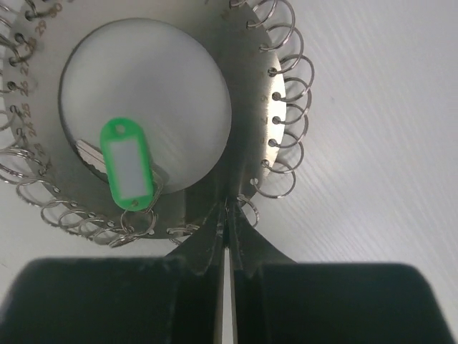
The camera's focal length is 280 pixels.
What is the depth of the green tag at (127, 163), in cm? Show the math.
Actual size ≈ 4.8 cm
Edge pixels: (117, 118), (138, 210)
Size in pixels = sqrt((138 - 117)^2 + (210 - 118)^2) = 94 px
Distance from the camera = focal length * actual size / size in pixels = 280 * 4.8 / 94 = 14.3 cm
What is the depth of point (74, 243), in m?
0.170
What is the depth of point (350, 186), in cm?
15.9
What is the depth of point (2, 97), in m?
0.135
